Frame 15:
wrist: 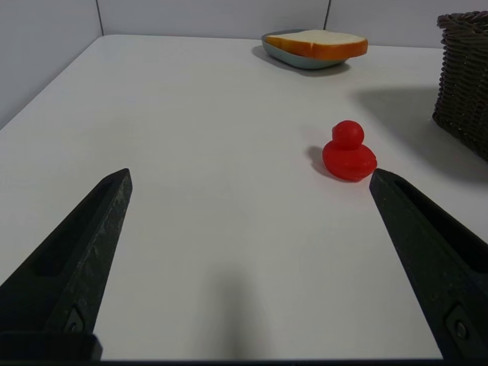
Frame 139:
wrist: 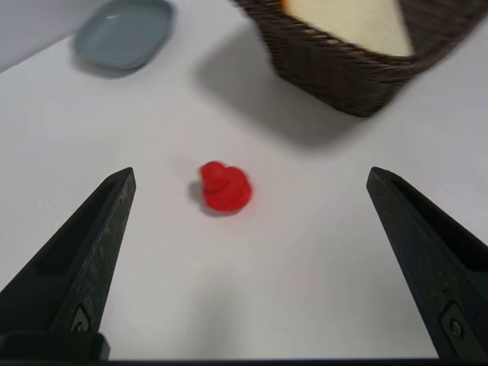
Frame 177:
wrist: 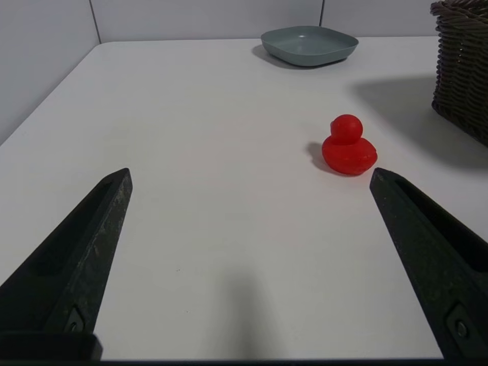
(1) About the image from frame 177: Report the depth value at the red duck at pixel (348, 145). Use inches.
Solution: Seen from the camera, the red duck at pixel (348, 145) lies at a depth of 11.5 inches.
